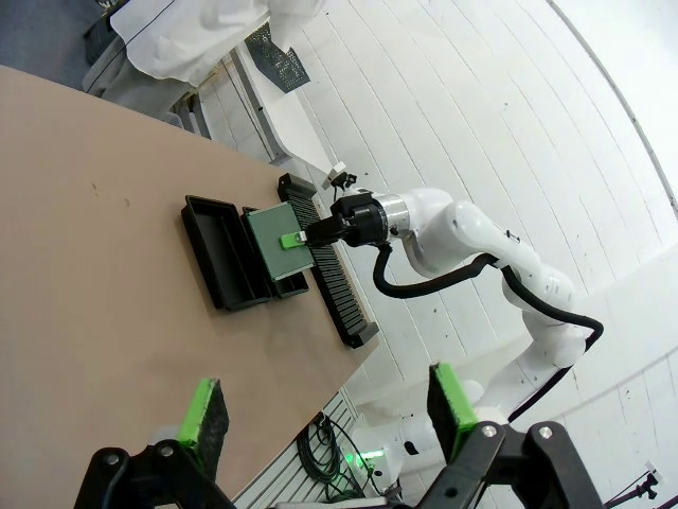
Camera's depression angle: 17 degrees
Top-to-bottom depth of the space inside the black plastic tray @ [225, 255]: 0.027 metres
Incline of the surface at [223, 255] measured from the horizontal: 1 degree
